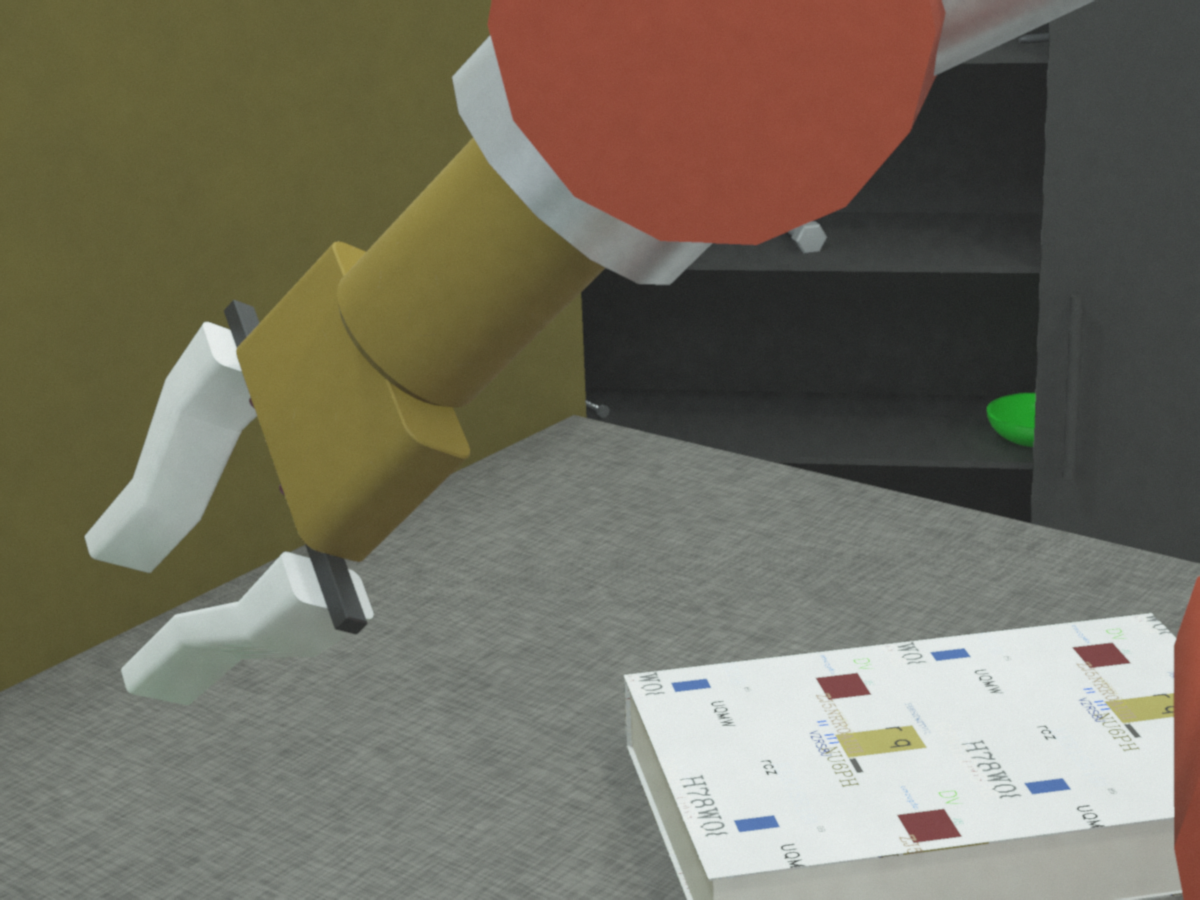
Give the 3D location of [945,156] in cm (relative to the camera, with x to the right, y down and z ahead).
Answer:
(31.5, -26.8, 197.8)

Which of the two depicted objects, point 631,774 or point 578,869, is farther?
point 631,774

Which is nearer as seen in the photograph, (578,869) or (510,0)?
(510,0)

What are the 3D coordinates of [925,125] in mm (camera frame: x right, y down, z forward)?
(296, -295, 1971)

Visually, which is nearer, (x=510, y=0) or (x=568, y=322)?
(x=510, y=0)

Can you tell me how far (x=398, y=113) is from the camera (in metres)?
1.137

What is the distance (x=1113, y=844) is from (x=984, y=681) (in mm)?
117

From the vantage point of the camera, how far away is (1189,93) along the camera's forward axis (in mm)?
1743

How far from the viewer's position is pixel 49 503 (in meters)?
1.002

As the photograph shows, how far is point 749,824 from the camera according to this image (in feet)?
2.634

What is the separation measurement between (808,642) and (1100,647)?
148 millimetres

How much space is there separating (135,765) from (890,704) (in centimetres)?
32.3

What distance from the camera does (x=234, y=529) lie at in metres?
1.101

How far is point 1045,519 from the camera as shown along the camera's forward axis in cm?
189.6

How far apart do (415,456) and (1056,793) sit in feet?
1.126

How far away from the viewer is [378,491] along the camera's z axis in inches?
23.31

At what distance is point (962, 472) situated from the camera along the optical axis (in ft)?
6.850

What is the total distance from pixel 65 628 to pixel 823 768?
1.274 ft

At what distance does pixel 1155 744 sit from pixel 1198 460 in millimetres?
1055

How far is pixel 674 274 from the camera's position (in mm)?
575

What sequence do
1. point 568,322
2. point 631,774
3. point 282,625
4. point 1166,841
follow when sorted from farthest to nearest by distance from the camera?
point 568,322 > point 631,774 > point 1166,841 > point 282,625

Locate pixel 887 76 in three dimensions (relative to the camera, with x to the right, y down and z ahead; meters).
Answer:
(0.066, -0.086, 0.497)

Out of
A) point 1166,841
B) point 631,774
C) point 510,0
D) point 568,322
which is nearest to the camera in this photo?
point 510,0
